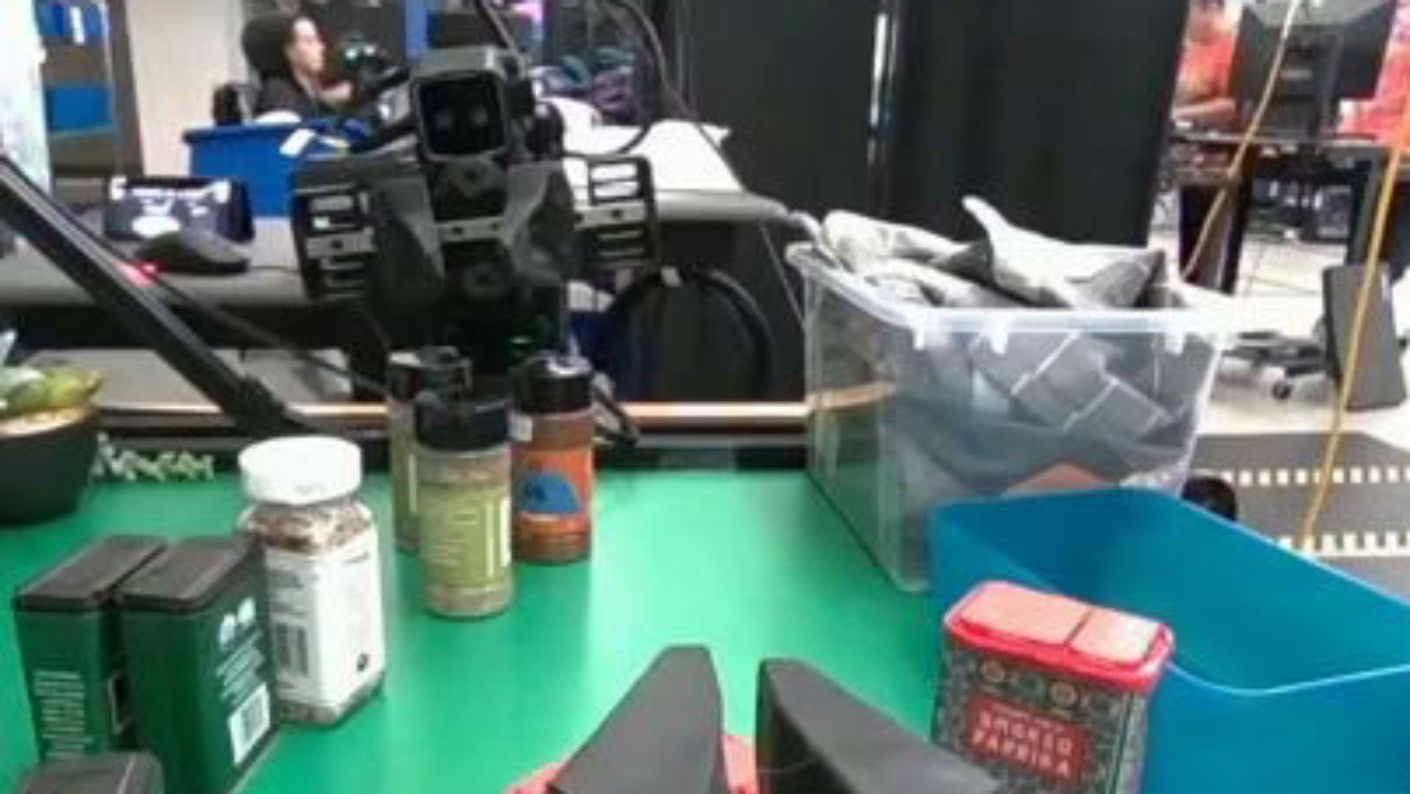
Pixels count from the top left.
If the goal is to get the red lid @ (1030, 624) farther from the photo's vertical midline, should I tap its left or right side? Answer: left
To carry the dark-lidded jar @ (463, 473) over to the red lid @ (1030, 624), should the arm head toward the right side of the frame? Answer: yes
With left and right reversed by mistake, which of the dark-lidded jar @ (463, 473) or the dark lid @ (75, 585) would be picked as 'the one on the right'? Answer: the dark lid
